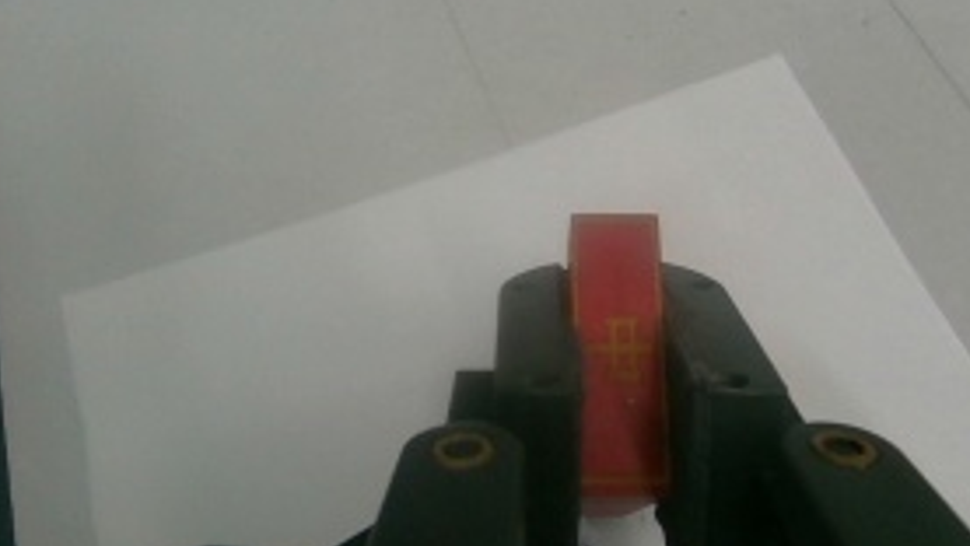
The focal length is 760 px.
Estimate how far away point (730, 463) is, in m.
0.075
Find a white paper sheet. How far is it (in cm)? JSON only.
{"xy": [267, 355], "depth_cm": 13.8}
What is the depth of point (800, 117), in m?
0.153
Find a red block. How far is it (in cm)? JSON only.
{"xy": [614, 239], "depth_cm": 9.6}
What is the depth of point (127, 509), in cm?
12.8
